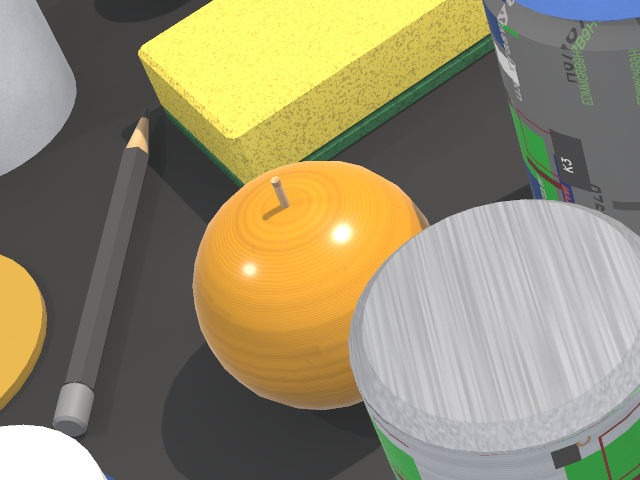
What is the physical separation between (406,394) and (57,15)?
15.10 inches

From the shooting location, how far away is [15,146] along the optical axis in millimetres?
590

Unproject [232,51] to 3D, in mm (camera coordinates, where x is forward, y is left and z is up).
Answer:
(551, 30, 65)

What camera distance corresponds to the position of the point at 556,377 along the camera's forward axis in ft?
1.01

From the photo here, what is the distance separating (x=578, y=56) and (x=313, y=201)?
3.37 inches

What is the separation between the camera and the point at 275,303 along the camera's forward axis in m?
0.43

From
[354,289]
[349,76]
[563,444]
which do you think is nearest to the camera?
[563,444]

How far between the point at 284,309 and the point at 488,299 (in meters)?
0.12

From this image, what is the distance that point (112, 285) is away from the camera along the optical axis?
0.53 m

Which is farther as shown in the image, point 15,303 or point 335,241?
point 15,303

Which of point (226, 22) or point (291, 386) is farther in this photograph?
point (226, 22)

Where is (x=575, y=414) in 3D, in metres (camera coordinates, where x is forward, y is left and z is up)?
(0.302, -0.048, -0.033)

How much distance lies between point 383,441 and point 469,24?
254 mm

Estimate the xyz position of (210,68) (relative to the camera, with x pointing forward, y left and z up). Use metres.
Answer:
(0.548, 0.037, 0.059)

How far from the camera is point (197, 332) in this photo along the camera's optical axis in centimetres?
51.3

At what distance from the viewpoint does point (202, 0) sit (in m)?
0.64

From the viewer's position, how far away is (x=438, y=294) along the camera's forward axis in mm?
330

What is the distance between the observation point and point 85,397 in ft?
1.63

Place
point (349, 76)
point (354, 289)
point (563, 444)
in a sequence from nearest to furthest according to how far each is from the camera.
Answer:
point (563, 444), point (354, 289), point (349, 76)

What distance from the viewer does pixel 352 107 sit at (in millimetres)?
543

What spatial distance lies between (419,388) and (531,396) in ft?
0.07

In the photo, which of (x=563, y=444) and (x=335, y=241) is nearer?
(x=563, y=444)

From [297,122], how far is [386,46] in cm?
4.0
